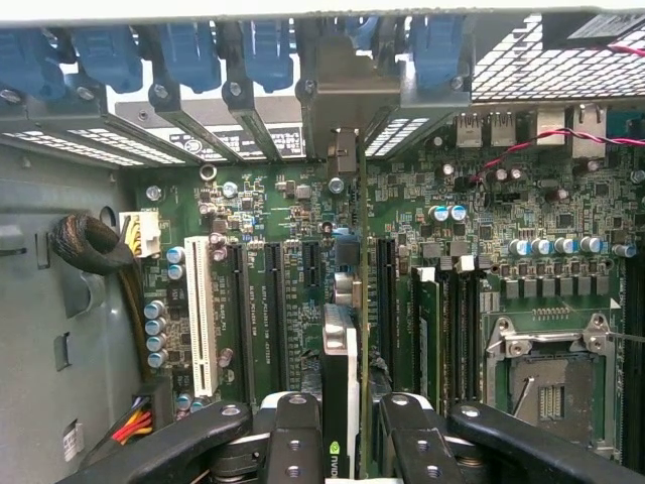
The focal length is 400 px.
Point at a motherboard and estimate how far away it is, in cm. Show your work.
Pixel: (496, 277)
Edge pixels: (161, 256), (624, 301)
Size in the image = √((624 - 161)² + (301 - 256)²) = 465 px
Physical size ≈ 26.6 cm
Depth = focal length × physical size / size in the image = 400 × 26.6 / 465 = 22.9 cm
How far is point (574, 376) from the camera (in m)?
0.228
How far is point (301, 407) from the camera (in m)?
0.104
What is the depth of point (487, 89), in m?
0.165
